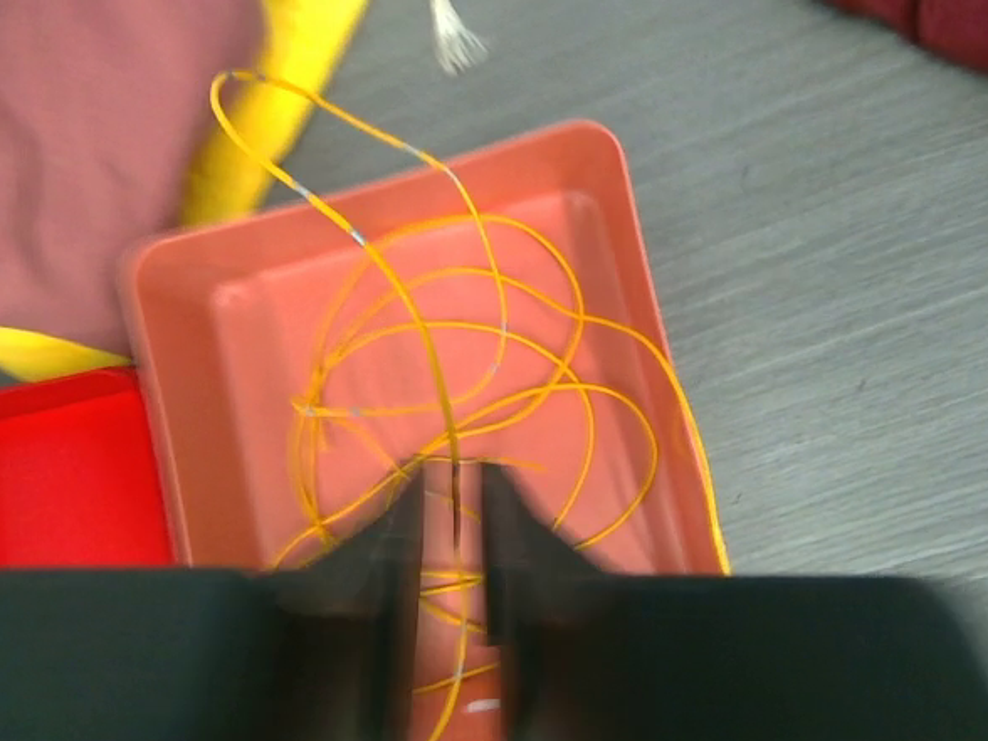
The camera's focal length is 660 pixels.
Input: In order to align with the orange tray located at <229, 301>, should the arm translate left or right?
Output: Pretty sure it's left.
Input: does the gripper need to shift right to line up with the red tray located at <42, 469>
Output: No
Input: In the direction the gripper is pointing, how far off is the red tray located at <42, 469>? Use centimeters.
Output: Close to 8.7 cm.
